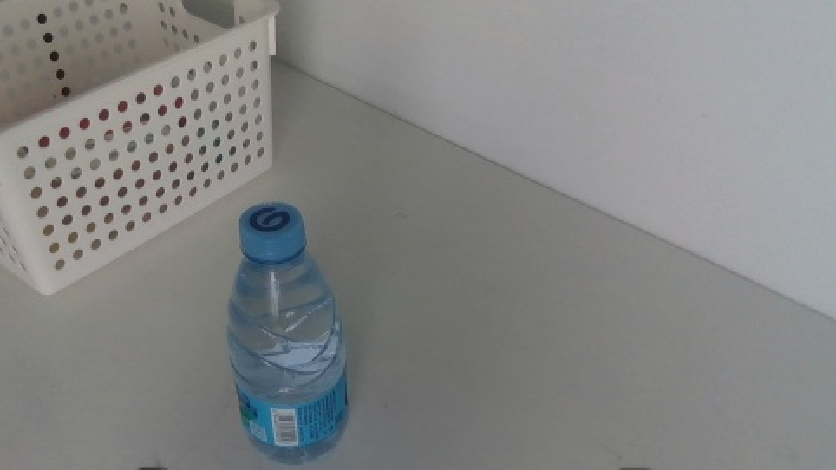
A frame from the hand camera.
the blue cap depth from viewpoint ... 15 inches.
the bottle depth from viewpoint ... 16 inches.
